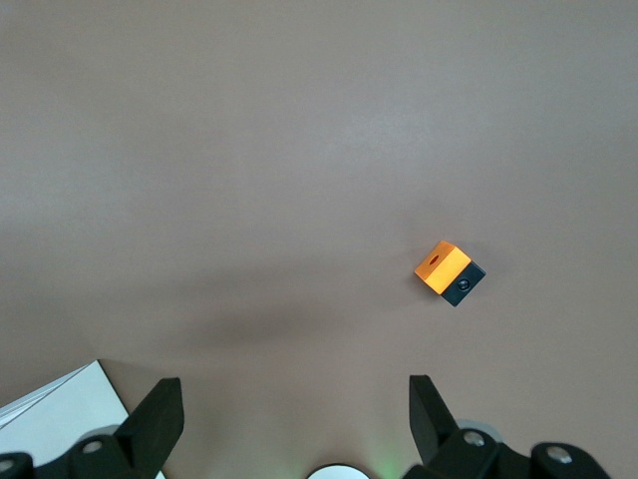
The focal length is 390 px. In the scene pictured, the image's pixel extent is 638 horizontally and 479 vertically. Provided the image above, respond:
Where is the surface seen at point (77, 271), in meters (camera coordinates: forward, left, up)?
(0.679, 0.434, -0.055)

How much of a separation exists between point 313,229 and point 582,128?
468 millimetres

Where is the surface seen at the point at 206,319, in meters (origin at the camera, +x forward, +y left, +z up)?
(0.685, 0.204, -0.140)

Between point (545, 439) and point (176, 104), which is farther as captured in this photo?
point (545, 439)

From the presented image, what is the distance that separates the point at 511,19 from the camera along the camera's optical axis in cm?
59.9

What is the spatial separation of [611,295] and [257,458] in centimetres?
69.9

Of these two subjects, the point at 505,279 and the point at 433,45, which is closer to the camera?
the point at 433,45

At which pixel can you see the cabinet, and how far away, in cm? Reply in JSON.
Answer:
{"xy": [55, 424], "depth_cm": 56.1}

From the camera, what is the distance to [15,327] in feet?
2.29

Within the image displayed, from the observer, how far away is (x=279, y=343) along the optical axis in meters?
0.69

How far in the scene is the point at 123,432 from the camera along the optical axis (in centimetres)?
11.5

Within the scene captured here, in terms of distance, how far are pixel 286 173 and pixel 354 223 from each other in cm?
14.1

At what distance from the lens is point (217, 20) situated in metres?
0.61

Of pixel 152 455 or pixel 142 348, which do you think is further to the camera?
pixel 142 348

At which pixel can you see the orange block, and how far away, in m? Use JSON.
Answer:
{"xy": [448, 270], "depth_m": 0.584}

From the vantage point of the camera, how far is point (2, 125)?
64.6cm

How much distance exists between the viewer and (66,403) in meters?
0.59

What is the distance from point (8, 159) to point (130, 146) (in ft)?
0.70

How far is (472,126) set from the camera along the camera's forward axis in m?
0.62
